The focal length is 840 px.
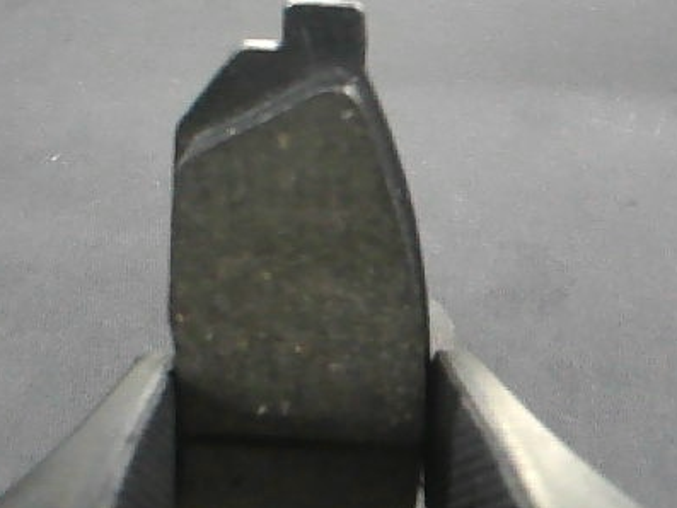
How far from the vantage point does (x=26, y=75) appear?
25.59 inches

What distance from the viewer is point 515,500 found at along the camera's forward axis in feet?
0.28

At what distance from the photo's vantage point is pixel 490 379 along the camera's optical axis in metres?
0.11

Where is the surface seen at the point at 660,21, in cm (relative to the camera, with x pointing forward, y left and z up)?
(71.7, -27.1, 19.7)

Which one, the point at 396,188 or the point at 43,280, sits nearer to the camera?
the point at 396,188

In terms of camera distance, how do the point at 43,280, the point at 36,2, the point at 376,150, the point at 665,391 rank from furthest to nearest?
1. the point at 36,2
2. the point at 43,280
3. the point at 665,391
4. the point at 376,150

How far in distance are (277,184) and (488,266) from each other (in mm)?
375

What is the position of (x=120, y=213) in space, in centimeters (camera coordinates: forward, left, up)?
(52.3, 13.6, 2.5)

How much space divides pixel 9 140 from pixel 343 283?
0.52m

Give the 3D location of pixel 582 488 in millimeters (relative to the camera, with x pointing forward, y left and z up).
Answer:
(86, -24, -23)

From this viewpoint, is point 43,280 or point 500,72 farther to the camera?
point 500,72

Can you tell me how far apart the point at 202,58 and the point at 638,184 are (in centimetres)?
34.4

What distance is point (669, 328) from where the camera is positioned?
0.46 meters

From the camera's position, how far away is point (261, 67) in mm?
123

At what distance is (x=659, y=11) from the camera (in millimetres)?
730

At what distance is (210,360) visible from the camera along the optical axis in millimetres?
134

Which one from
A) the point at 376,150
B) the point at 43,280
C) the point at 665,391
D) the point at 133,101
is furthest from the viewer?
the point at 133,101

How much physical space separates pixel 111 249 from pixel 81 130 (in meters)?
0.14

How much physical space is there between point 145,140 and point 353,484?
18.74 inches

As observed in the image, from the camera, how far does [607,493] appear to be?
0.09 metres

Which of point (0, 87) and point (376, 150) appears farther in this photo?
point (0, 87)

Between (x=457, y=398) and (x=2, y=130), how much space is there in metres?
0.56

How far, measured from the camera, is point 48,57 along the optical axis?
673 millimetres
